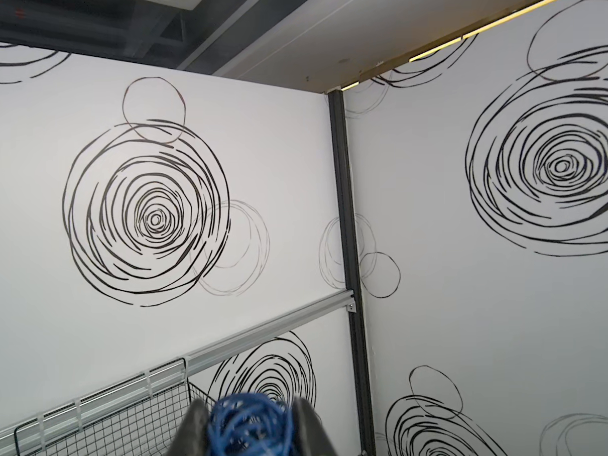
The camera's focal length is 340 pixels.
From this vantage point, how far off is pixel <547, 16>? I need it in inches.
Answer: 25.6 inches
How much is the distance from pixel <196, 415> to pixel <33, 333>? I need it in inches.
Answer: 21.3 inches
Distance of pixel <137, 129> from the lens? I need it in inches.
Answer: 22.0 inches
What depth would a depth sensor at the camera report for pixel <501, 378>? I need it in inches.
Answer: 30.7 inches
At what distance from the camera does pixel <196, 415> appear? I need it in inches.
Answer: 3.2 inches
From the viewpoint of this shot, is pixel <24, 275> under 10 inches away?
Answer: no
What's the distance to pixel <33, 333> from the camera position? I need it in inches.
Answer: 17.8 inches
